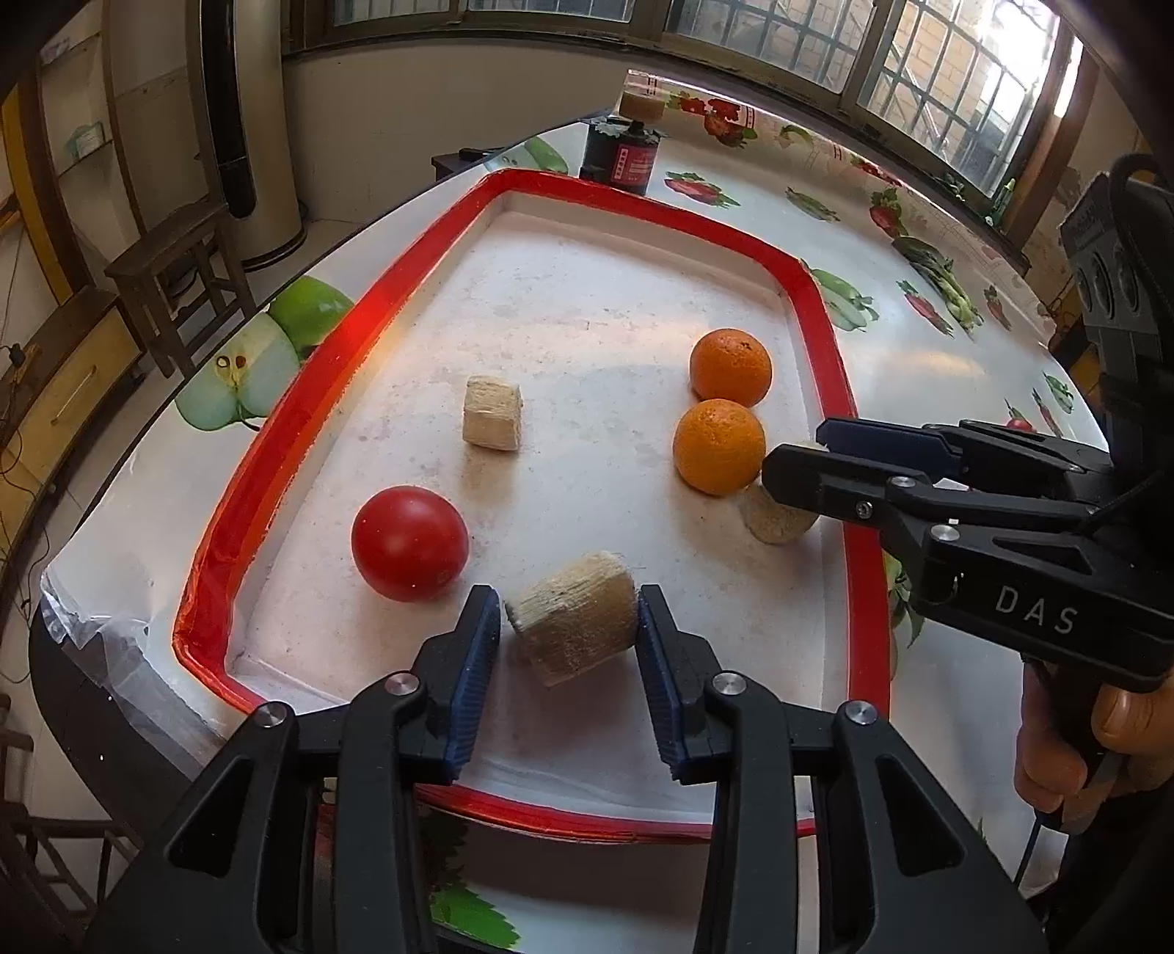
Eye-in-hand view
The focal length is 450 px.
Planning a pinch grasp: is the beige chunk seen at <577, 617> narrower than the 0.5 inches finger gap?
no
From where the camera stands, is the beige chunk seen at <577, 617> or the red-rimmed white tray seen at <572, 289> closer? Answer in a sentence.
The beige chunk is closer to the camera.
